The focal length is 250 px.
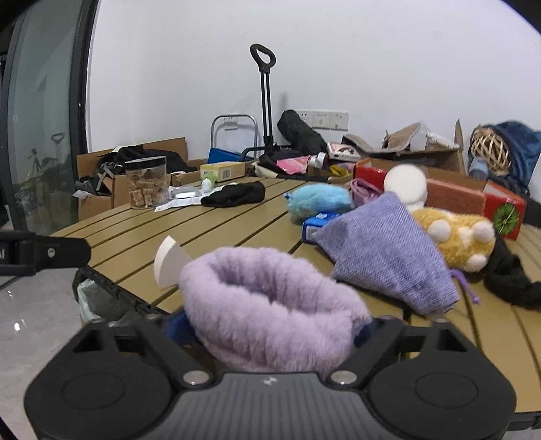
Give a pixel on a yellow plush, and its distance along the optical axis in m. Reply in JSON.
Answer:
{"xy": [456, 237], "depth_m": 0.182}

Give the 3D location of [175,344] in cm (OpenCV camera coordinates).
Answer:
(-3.0, 3.1, 7.0)

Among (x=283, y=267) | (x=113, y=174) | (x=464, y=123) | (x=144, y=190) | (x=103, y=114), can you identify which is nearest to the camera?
(x=283, y=267)

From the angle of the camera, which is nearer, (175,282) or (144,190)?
(175,282)

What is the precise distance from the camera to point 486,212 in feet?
0.979

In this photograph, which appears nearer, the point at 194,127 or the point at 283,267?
the point at 283,267

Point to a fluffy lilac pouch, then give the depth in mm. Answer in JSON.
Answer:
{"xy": [271, 305], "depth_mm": 98}

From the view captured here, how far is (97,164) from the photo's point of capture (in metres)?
1.360

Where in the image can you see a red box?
(496, 198)

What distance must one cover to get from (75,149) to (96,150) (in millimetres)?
169

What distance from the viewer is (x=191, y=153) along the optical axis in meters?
1.461

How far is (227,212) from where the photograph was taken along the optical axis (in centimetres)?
39.4

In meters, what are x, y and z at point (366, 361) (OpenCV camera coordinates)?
(0.026, 0.033, 0.062)

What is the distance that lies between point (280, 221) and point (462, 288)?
24.6cm

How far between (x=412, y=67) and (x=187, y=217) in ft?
3.744

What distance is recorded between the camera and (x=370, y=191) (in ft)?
1.052

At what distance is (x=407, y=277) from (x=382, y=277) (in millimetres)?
20

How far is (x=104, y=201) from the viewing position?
41.93 inches

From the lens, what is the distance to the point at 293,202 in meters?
0.318

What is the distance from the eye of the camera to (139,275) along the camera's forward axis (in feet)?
0.708
